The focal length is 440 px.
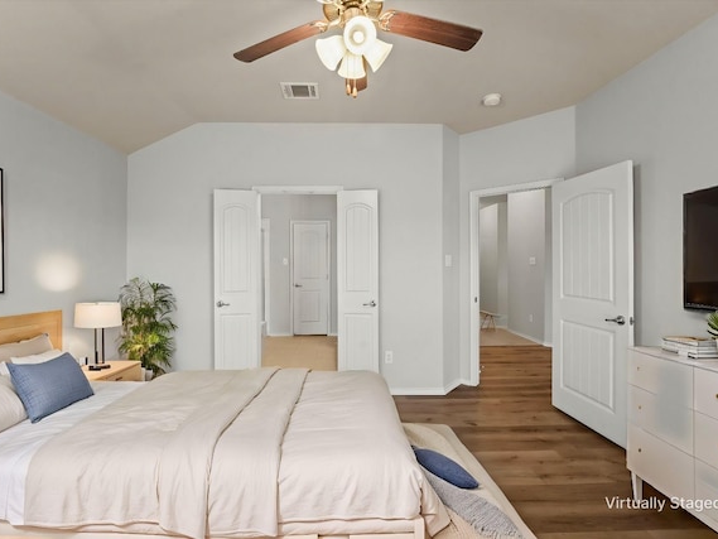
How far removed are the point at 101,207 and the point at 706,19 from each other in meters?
4.77

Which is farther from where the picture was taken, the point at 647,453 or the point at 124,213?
the point at 124,213

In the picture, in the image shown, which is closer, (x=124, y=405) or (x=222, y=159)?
(x=124, y=405)

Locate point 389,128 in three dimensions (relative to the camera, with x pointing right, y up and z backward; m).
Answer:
(0.31, 1.47, -4.58)

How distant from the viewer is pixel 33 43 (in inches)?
101

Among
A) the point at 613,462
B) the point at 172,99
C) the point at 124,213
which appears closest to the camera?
the point at 613,462

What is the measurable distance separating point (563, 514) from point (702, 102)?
2.55 m

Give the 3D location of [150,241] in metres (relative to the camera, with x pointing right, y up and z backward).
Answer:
(-2.19, 0.29, -4.53)

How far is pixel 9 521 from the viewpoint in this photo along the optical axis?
67.2 inches

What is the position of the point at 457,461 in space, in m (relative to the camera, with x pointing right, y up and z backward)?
(0.55, -1.08, -2.49)

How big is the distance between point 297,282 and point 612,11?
639 centimetres

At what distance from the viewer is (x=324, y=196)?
8.10 m

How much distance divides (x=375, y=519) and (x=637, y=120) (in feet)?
10.8

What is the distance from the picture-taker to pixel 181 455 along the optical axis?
1697 mm

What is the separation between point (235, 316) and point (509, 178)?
3164 millimetres

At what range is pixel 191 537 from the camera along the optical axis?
1624 mm

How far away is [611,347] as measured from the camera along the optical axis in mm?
3345

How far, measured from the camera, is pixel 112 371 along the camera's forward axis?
3.30 m

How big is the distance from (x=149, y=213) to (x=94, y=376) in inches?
77.2

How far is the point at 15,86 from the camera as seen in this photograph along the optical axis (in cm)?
288

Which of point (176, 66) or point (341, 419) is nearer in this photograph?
point (341, 419)

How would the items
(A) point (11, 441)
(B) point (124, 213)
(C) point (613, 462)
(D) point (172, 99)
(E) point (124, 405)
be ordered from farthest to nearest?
1. (B) point (124, 213)
2. (D) point (172, 99)
3. (C) point (613, 462)
4. (E) point (124, 405)
5. (A) point (11, 441)

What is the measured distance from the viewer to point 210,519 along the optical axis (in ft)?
5.37
